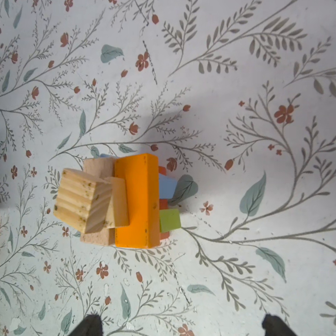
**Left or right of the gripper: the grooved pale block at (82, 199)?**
My answer: left.

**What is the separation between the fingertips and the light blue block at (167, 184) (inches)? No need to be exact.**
It measures 4 inches.

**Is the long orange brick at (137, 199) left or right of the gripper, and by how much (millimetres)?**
It's 28 millimetres to the left.

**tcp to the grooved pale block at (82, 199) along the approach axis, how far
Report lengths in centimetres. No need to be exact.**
Approximately 6 centimetres.

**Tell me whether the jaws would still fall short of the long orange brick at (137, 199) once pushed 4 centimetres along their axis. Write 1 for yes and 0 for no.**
1

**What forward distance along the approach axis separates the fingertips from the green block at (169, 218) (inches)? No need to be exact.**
About 3 inches.

